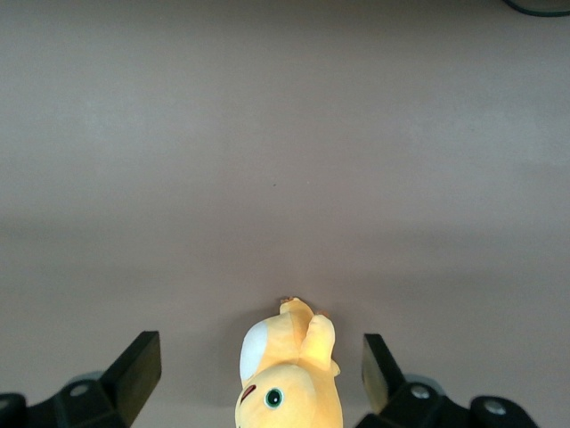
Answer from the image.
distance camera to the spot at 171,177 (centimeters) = 52.3
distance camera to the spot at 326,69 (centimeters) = 50.2
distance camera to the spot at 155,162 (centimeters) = 52.1
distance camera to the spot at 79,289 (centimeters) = 54.9
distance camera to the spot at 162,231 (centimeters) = 53.3
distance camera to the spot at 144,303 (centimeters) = 54.7
